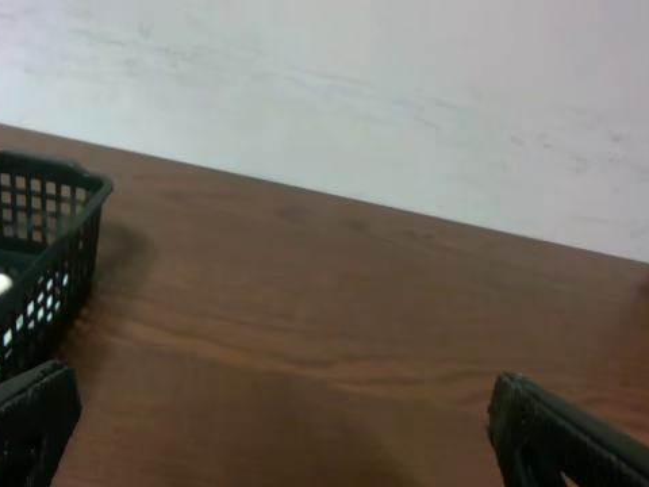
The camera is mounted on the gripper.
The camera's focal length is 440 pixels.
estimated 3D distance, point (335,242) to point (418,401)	22.2 centimetres
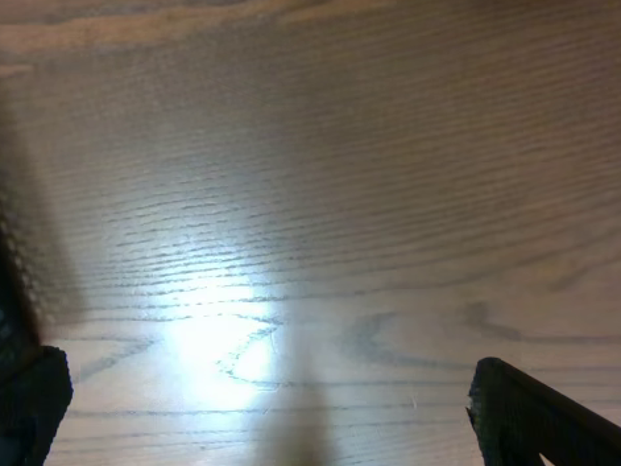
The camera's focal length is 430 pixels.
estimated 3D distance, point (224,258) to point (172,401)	12.1 centimetres
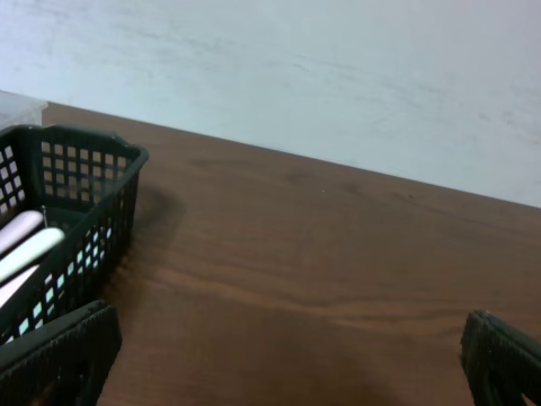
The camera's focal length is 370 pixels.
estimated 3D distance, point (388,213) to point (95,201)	36.6 centimetres
